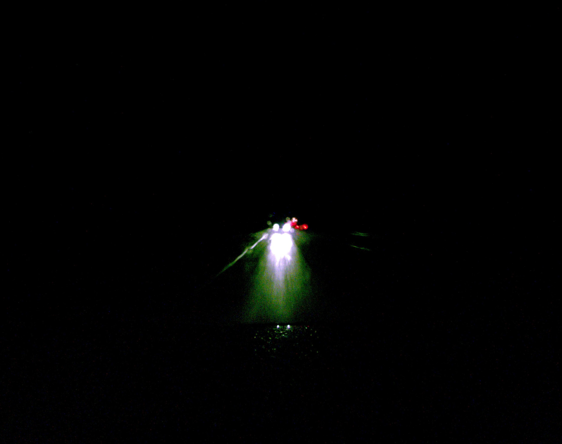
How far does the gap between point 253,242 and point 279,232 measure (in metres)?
16.5

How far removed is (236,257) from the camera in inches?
348

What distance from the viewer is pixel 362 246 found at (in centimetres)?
1362

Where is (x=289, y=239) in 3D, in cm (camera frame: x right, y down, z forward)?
(72, 145, 1932)

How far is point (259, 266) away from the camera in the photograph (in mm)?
7612

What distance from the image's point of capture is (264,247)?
13212 millimetres

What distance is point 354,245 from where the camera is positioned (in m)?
13.8

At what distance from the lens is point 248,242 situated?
579 inches

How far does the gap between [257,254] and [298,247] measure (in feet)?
11.2

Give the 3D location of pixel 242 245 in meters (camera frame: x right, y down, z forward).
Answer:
(-2.48, 1.33, 12.40)

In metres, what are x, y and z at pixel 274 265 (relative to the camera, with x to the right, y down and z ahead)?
(-0.30, 1.62, 7.81)

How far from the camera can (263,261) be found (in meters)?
8.44

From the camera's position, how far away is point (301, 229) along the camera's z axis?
34.7 meters

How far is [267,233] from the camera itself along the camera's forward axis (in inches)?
1018
